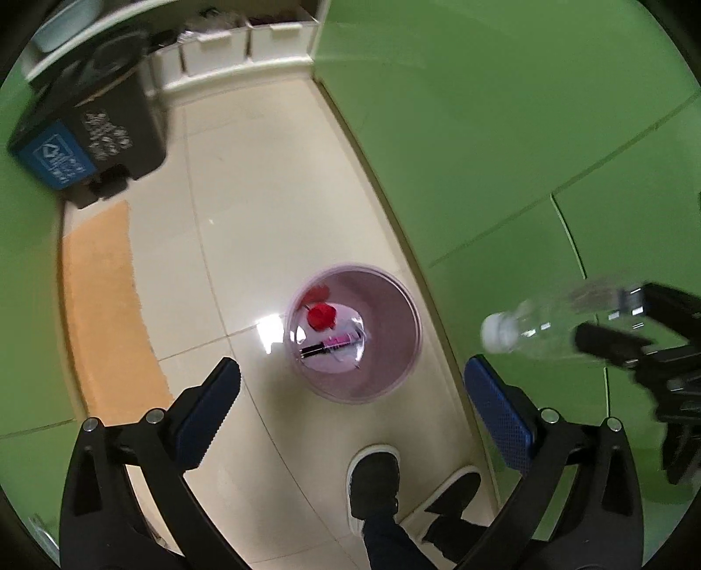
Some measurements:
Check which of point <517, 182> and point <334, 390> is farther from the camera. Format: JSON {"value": "point <334, 390>"}
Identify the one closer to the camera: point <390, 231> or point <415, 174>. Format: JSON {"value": "point <415, 174>"}
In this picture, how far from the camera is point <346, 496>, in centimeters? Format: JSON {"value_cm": 49.5}
